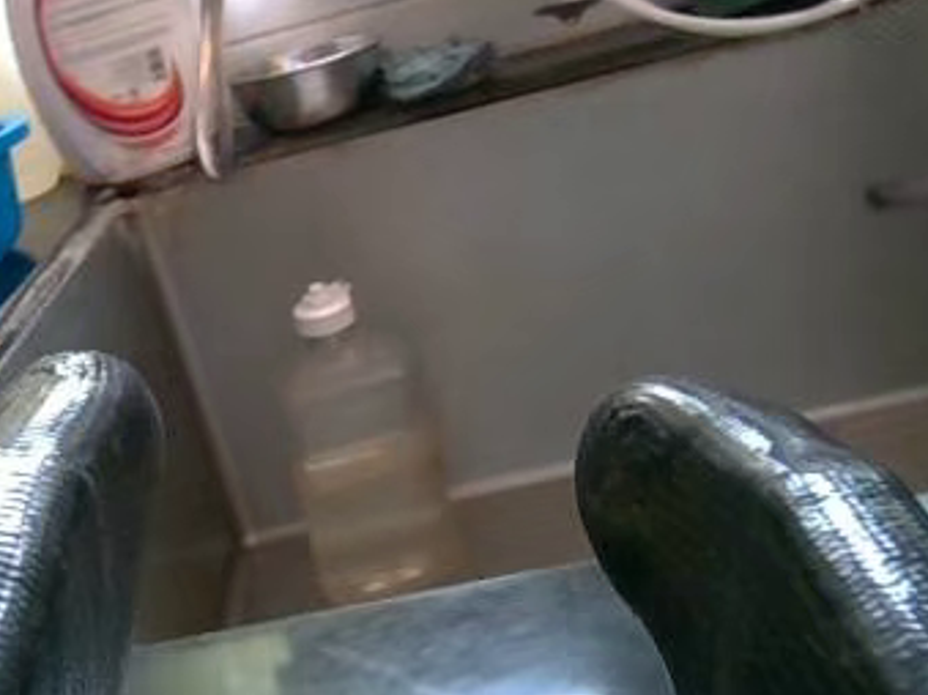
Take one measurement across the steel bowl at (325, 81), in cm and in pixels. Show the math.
Real span ~ 7.5 cm
Opposite edges: (243, 109), (378, 64)
Span in the image = sqrt((378 - 243)**2 + (109 - 64)**2) = 142 px
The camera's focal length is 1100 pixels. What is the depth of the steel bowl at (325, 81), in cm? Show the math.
Depth = focal length * real span / span in the image = 1100 * 7.5 / 142 = 58.1 cm
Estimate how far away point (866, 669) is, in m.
0.06
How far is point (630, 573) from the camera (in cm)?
9.9
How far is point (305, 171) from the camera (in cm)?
58.1
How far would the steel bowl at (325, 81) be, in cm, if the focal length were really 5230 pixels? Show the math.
Depth = focal length * real span / span in the image = 5230 * 7.5 / 142 = 276.2 cm
